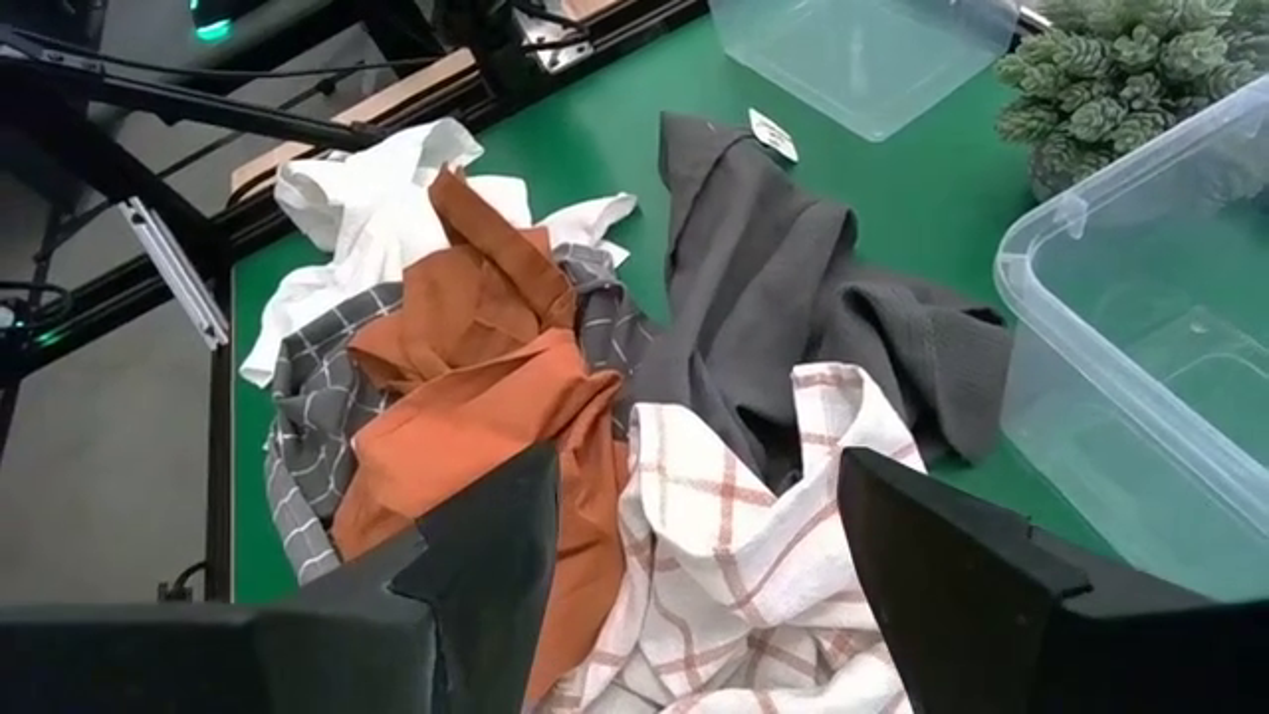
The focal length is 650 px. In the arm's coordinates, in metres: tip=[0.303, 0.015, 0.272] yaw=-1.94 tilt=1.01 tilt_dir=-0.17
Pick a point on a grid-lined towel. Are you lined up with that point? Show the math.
Grid-lined towel: at (742, 633)
Where the gripper would land if it went straight down: (822, 684)
Gap right in the image: about -0.033 m
Gap up in the image: about 0.022 m
Image right, in the arm's axes = (cos(yaw), sin(yaw)) = (cos(-1.94), sin(-1.94)) = (-0.361, -0.933)
Image up, in the arm's axes = (-sin(yaw), cos(yaw)) = (0.933, -0.361)
Move = gap right * image right + gap up * image up = -0.033 * (-0.361, -0.933) + 0.022 * (0.933, -0.361) = (0.032, 0.023) m
New position = tip + move = (0.303, 0.015) + (0.032, 0.023) = (0.335, 0.038) m
Length of the move = sqrt(0.032^2 + 0.023^2) = 0.039 m
Lined up (within 0.02 m)? 0.039 >= 0.02, so no
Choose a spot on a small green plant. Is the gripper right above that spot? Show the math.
Small green plant: at (1135, 60)
Where the gripper would land if it went straight down: (822, 684)
Gap right in the image: about 0.206 m
Gap up in the image: about 0.263 m
Image right, in the arm's axes = (cos(yaw), sin(yaw)) = (cos(-1.94), sin(-1.94)) = (-0.361, -0.933)
Image up, in the arm's axes = (-sin(yaw), cos(yaw)) = (0.933, -0.361)
Move = gap right * image right + gap up * image up = 0.206 * (-0.361, -0.933) + 0.263 * (0.933, -0.361) = (0.171, -0.287) m
New position = tip + move = (0.303, 0.015) + (0.171, -0.287) = (0.474, -0.272) m
Length of the move = sqrt(0.171^2 + (-0.287)^2) = 0.334 m
Lined up (within 0.02 m)? 0.334 >= 0.02, so no
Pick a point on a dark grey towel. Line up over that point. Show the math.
Dark grey towel: at (778, 306)
Where the gripper would land if it went straight down: (822, 684)
Gap right in the image: about 0.008 m, ignoring height (the point only appears left of the landing spot because of the viewpoint)
Gap up in the image: about 0.204 m
Image right, in the arm's axes = (cos(yaw), sin(yaw)) = (cos(-1.94), sin(-1.94)) = (-0.361, -0.933)
Image up, in the arm's axes = (-sin(yaw), cos(yaw)) = (0.933, -0.361)
Move = gap right * image right + gap up * image up = 0.008 * (-0.361, -0.933) + 0.204 * (0.933, -0.361) = (0.187, -0.081) m
New position = tip + move = (0.303, 0.015) + (0.187, -0.081) = (0.490, -0.066) m
Length of the move = sqrt(0.187^2 + (-0.081)^2) = 0.204 m
Already lined up (within 0.02 m)? 0.204 >= 0.02, so no
